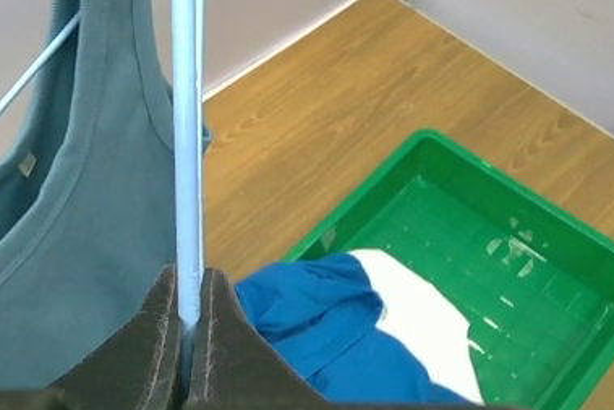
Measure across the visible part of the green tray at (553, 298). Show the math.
Real span ≈ 24.5 cm
Opposite edges: (361, 185), (612, 363)
Apparent span = sqrt((612 - 361)^2 + (363 - 185)^2) = 308 px
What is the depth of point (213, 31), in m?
0.697
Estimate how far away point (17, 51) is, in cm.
55.8
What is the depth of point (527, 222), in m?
0.582
